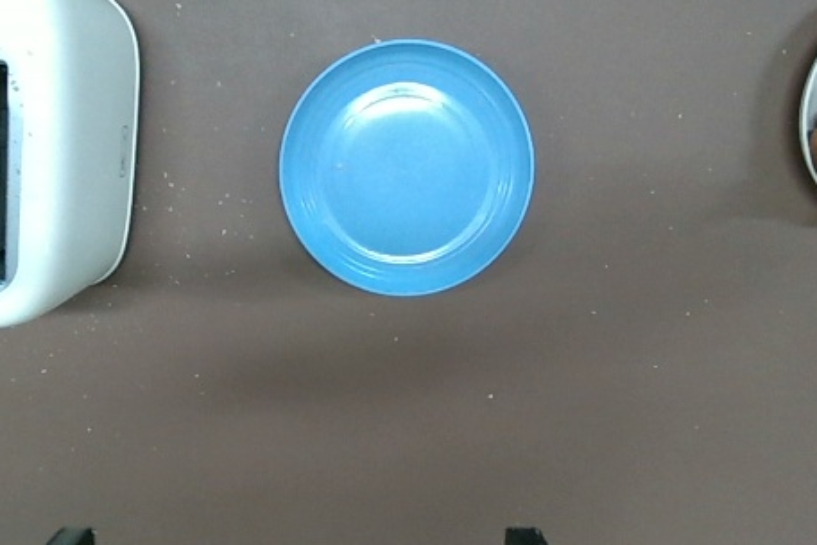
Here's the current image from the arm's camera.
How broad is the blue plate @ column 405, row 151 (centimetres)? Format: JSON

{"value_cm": 19.8}

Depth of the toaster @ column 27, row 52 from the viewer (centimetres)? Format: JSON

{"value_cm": 38.4}

